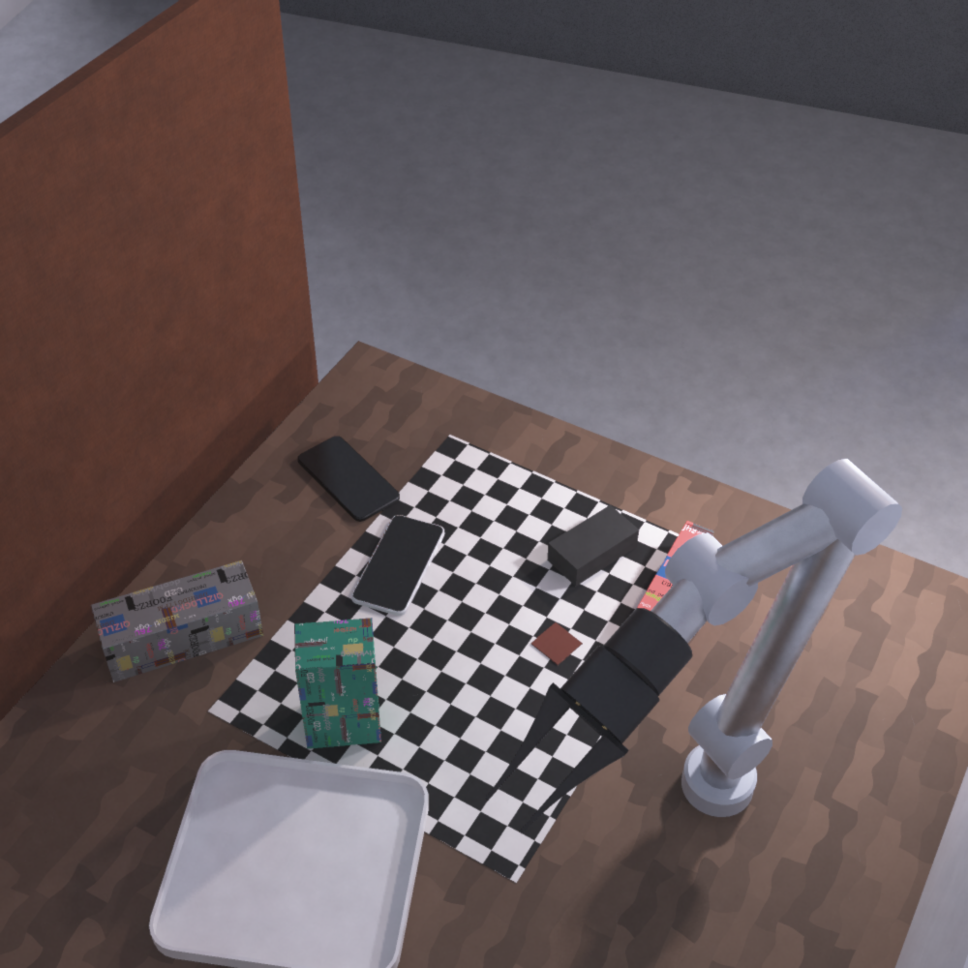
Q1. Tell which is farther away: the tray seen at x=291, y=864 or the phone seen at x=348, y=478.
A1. The phone is more distant.

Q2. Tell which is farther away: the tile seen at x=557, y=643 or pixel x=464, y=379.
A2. Pixel x=464, y=379 is more distant.

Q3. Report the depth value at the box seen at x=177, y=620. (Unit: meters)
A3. The camera is 1.65 metres from the box seen at x=177, y=620.

